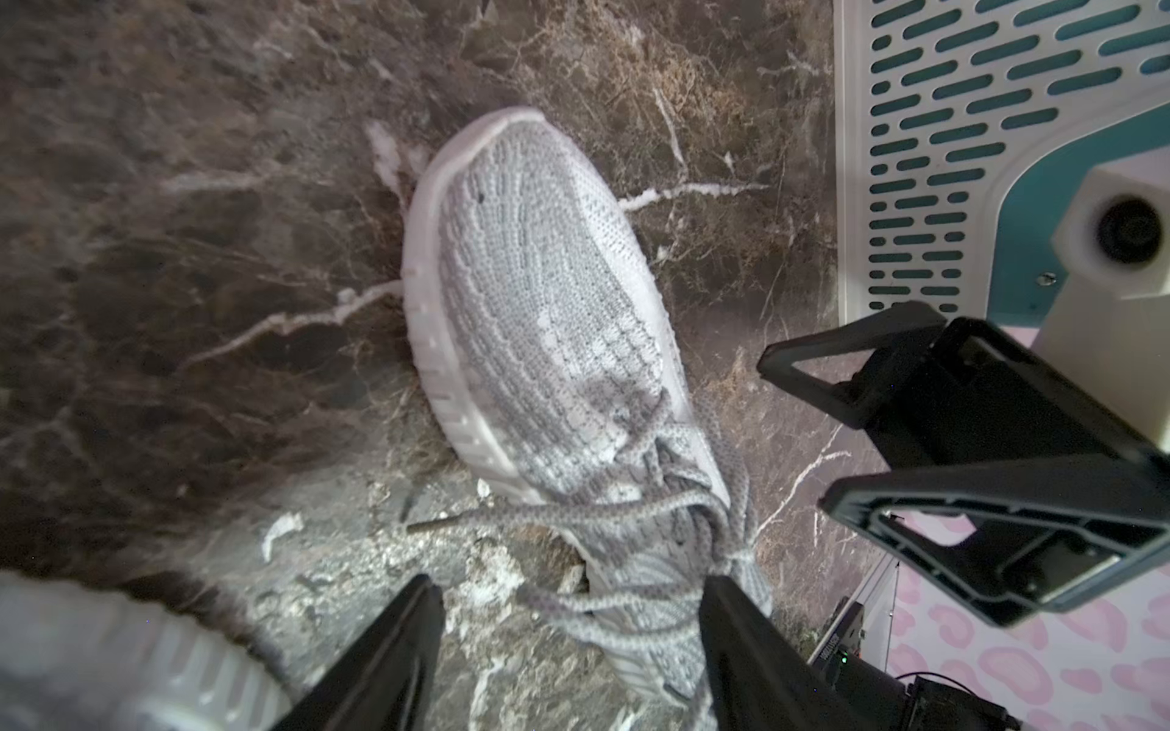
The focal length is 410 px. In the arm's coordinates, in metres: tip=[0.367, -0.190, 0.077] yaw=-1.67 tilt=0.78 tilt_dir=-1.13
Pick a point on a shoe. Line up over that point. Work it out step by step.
Shoe: pixel (538, 326)
Spot straight below the gripper: (465, 512)
Gap right in the picture ≈ 0.011 m
Gap up in the picture ≈ 0.058 m
Picture right, in the arm's axes = (cos(yaw), sin(yaw)) = (cos(-1.67), sin(-1.67)) = (-0.099, -0.995)
Picture up, in the arm's axes = (-sin(yaw), cos(yaw)) = (0.995, -0.099)
Move = gap right × picture right + gap up × picture up = 0.011 × (-0.099, -0.995) + 0.058 × (0.995, -0.099) = (0.057, -0.017) m
Goal = tip + move = (0.367, -0.190) + (0.057, -0.017) = (0.424, -0.207) m
Length of the move = √(0.057² + (-0.017)²) = 0.059 m
Already lined up (within 0.02 m)? 0.059 ≥ 0.02, so no
